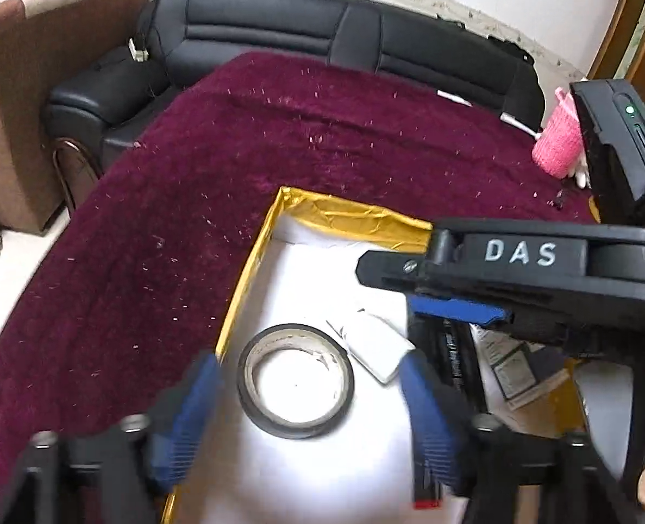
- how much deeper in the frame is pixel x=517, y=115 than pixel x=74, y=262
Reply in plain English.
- Subtracting the depth of pixel x=74, y=262 from that of pixel x=517, y=115 gives 1.065 meters.
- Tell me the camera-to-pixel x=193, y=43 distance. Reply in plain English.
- Pixel x=193, y=43 is at a depth of 1.077 meters.
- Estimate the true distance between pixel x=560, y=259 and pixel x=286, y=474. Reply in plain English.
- Pixel x=560, y=259 and pixel x=286, y=474 sit about 0.145 meters from each other.
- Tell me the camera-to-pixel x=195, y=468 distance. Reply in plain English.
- In camera coordinates, pixel x=195, y=468 has a depth of 0.127 meters.
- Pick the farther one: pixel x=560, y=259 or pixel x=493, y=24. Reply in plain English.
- Between pixel x=560, y=259 and pixel x=493, y=24, the more distant from the lens is pixel x=493, y=24.
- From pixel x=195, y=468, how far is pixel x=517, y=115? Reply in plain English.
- distance from pixel x=195, y=468 to pixel x=517, y=115 is roughly 1.662 meters
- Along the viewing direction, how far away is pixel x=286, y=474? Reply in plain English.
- Along the camera's viewing axis, pixel x=286, y=474 is 0.137 meters out.
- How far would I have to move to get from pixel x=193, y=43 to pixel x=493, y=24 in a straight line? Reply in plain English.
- Pixel x=493, y=24 lies at a distance from pixel x=193, y=43 of about 1.406 meters.
